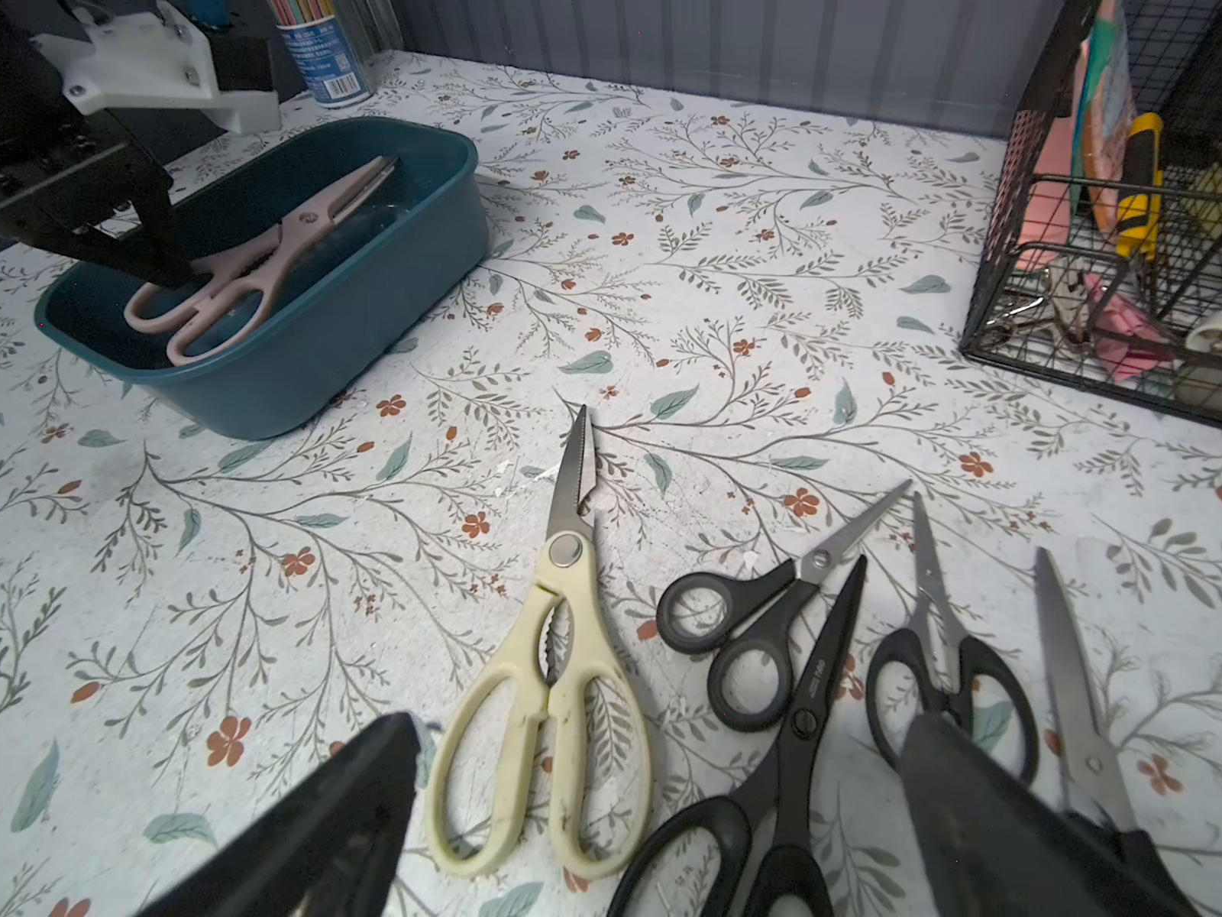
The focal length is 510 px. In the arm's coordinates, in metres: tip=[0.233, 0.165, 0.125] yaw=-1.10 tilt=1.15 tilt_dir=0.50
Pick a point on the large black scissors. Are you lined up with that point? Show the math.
Large black scissors: pixel (903, 647)
Where the gripper would land if lowered vertically: (689, 816)
Gap right in the image ≈ 0.088 m
Gap up in the image ≈ 0.053 m
Image right, in the arm's axes = (cos(yaw), sin(yaw)) = (cos(-1.10), sin(-1.10)) = (0.454, -0.891)
Image up, in the arm's axes = (-sin(yaw), cos(yaw)) = (0.891, 0.454)
Move = gap right × image right + gap up × image up = 0.088 × (0.454, -0.891) + 0.053 × (0.891, 0.454) = (0.087, -0.054) m
Goal = tip + move = (0.233, 0.165) + (0.087, -0.054) = (0.320, 0.111) m
Distance to move = √(0.087² + (-0.054)²) = 0.102 m
Lined up (within 0.02 m)? 0.102 ≥ 0.02, so no
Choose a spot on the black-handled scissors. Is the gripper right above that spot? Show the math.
Black-handled scissors: pixel (745, 597)
Where the gripper would land if lowered vertically: (689, 816)
Gap right in the image ≈ 0.026 m
Gap up in the image ≈ 0.074 m
Image right, in the arm's axes = (cos(yaw), sin(yaw)) = (cos(-1.10), sin(-1.10)) = (0.454, -0.891)
Image up, in the arm's axes = (-sin(yaw), cos(yaw)) = (0.891, 0.454)
Move = gap right × image right + gap up × image up = 0.026 × (0.454, -0.891) + 0.074 × (0.891, 0.454) = (0.078, 0.010) m
Goal = tip + move = (0.233, 0.165) + (0.078, 0.010) = (0.311, 0.175) m
Distance to move = √(0.078² + 0.010²) = 0.079 m
Lined up (within 0.02 m)? 0.079 ≥ 0.02, so no
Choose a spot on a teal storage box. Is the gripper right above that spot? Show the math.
Teal storage box: pixel (405, 250)
Where the gripper would land if lowered vertically: (689, 816)
Gap right in the image ≈ -0.165 m
Gap up in the image ≈ 0.264 m
Image right, in the arm's axes = (cos(yaw), sin(yaw)) = (cos(-1.10), sin(-1.10)) = (0.454, -0.891)
Image up, in the arm's axes = (-sin(yaw), cos(yaw)) = (0.891, 0.454)
Move = gap right × image right + gap up × image up = -0.165 × (0.454, -0.891) + 0.264 × (0.891, 0.454) = (0.160, 0.267) m
Goal = tip + move = (0.233, 0.165) + (0.160, 0.267) = (0.393, 0.432) m
Distance to move = √(0.160² + 0.267²) = 0.311 m
Lined up (within 0.02 m)? 0.311 ≥ 0.02, so no
